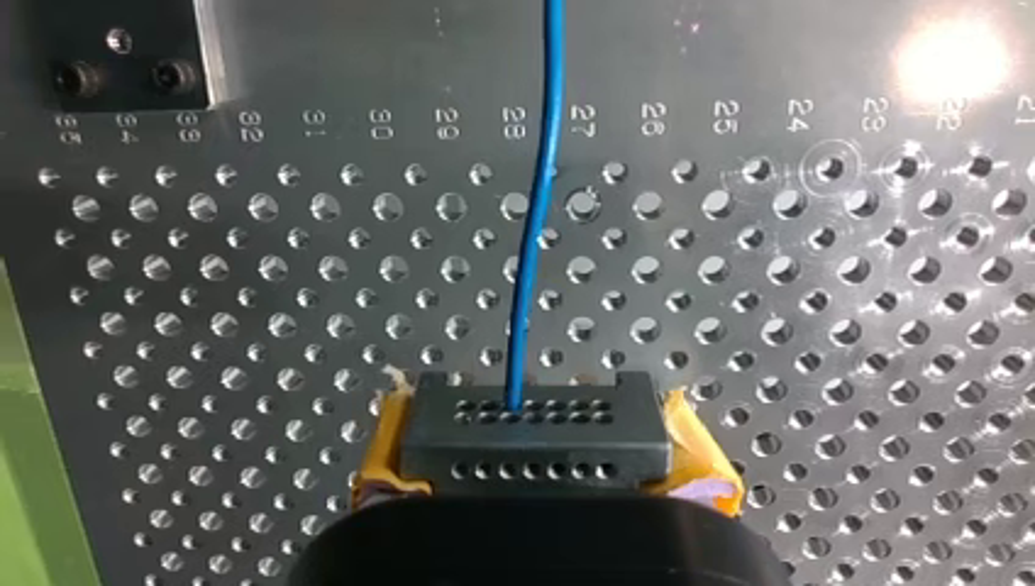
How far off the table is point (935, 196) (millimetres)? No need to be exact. 0
